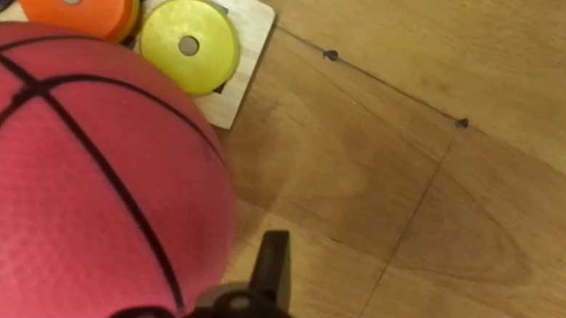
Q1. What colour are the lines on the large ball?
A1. Black

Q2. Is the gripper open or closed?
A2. Can't tell; only part of it is visible

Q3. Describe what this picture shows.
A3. A large reddish-pink ball with black lines sits on a wooden surface next to a light wooden board holding yellow and orange discs, with a dark gripper part at the bottom edge.

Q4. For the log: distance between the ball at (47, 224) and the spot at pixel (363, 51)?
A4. It comes to 14.9 cm.

